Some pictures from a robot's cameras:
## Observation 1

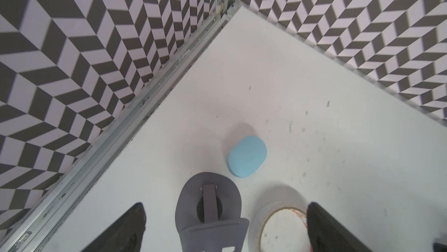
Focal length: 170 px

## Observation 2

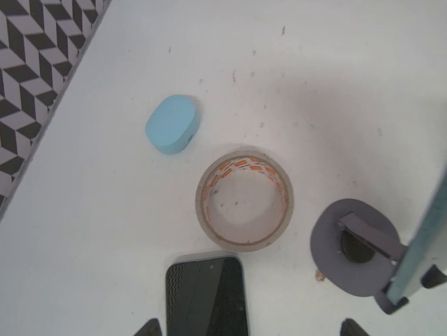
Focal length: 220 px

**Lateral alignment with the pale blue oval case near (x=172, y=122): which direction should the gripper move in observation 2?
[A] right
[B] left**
B

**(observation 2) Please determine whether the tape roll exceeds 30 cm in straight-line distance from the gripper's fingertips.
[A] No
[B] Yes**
A

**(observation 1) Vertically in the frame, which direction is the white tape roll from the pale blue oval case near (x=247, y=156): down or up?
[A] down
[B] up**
A

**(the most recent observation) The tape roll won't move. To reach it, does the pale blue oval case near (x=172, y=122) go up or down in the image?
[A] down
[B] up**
A

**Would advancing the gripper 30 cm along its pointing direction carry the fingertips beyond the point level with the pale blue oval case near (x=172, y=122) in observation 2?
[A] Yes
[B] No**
A

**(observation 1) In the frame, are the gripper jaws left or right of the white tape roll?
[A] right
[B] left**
B

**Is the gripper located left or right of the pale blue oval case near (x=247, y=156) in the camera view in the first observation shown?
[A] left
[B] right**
A

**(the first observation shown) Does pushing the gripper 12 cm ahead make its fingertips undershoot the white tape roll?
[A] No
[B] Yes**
A

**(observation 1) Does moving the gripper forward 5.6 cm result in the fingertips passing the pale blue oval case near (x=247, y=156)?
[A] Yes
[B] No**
B

